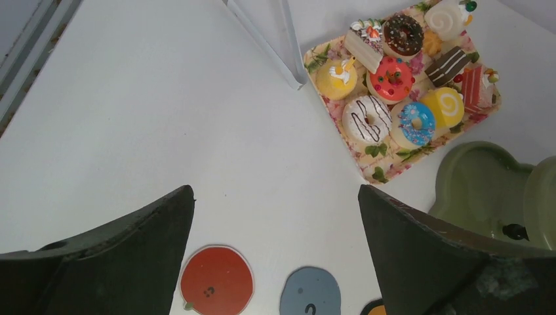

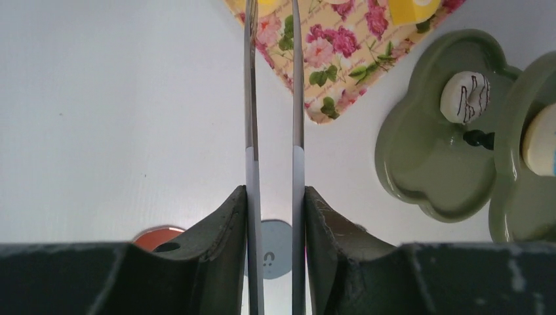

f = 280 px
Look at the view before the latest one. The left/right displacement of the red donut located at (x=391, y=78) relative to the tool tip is 161 millimeters to the right.
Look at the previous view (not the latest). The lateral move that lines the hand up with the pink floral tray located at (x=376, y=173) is 141 millimeters to the right.
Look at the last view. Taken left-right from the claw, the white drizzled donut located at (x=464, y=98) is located 242 millimeters to the right.
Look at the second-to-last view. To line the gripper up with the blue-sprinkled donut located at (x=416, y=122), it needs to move 197 millimeters to the right.
